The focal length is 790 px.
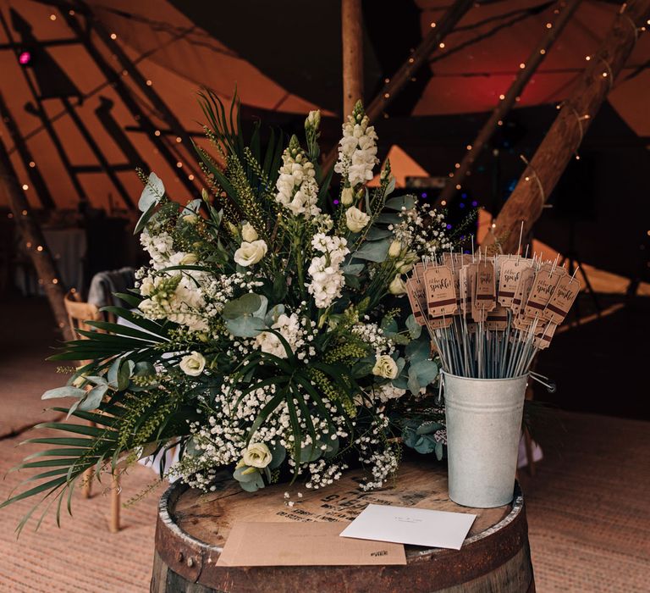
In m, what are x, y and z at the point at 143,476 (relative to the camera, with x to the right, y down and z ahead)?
(-0.87, 0.86, 3.75)

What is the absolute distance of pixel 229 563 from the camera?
1239 mm

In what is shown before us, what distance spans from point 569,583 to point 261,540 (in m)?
1.75

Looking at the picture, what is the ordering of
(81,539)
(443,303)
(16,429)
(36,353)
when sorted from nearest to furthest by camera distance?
(443,303) → (81,539) → (16,429) → (36,353)

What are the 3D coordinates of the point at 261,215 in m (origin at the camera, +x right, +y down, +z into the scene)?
(-0.13, -0.16, 1.58)

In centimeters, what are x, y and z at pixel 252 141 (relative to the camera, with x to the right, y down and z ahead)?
(-15, -33, 165)

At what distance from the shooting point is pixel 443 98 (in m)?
8.24

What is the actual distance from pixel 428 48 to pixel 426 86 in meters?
3.78

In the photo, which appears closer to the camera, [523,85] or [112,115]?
[523,85]

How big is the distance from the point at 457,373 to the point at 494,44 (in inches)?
238

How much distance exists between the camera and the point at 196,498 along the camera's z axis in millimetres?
1527

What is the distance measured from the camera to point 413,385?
58.9 inches

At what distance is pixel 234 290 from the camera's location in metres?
1.50

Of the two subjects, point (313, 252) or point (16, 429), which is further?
point (16, 429)

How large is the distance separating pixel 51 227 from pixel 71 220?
16.7 inches

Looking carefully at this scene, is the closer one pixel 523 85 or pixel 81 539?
pixel 81 539

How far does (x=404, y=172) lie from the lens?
32.1 ft

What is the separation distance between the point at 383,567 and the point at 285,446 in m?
0.30

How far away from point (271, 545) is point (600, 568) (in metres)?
1.92

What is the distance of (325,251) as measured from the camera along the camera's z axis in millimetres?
1380

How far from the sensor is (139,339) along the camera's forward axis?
155cm

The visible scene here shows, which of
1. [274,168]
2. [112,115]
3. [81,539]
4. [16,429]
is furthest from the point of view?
[112,115]

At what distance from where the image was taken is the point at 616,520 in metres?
3.19
